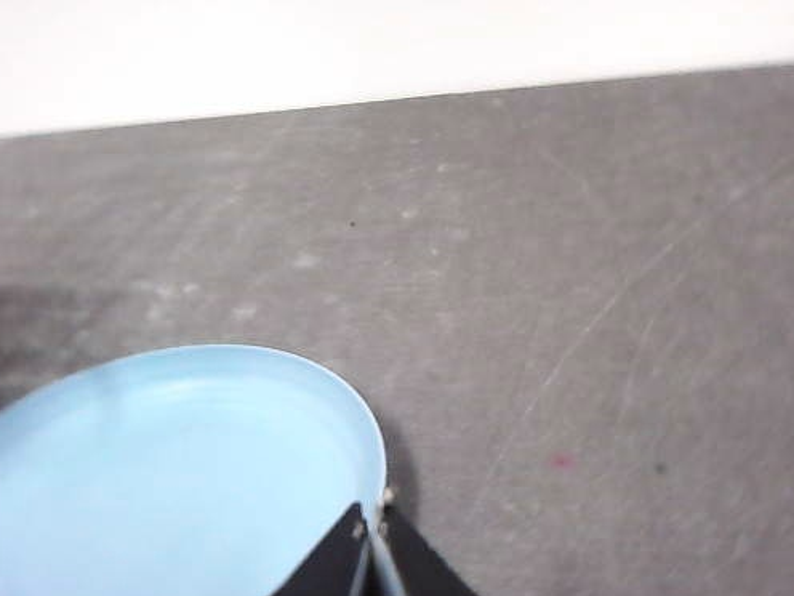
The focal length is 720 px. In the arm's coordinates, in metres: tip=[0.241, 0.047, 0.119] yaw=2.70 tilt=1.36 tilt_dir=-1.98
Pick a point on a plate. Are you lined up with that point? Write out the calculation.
Plate: at (128, 508)
Where the gripper would land if lowered straight down: below the image
Error right in the image: about -0.118 m
Error up in the image: about 0.128 m
Image right, in the arm's axes = (cos(yaw), sin(yaw)) = (cos(2.70), sin(2.70)) = (-0.904, 0.427)
Image up, in the arm's axes = (-sin(yaw), cos(yaw)) = (-0.427, -0.904)
Move = error right * image right + error up * image up = -0.118 * (-0.904, 0.427) + 0.128 * (-0.427, -0.904) = (0.052, -0.166) m
Goal = tip + move = (0.241, 0.047) + (0.052, -0.166) = (0.293, -0.119) m
Distance to move = sqrt(0.052^2 + (-0.166)^2) = 0.174 m
Lined up (within 0.02 m)? 0.174 >= 0.02, so no
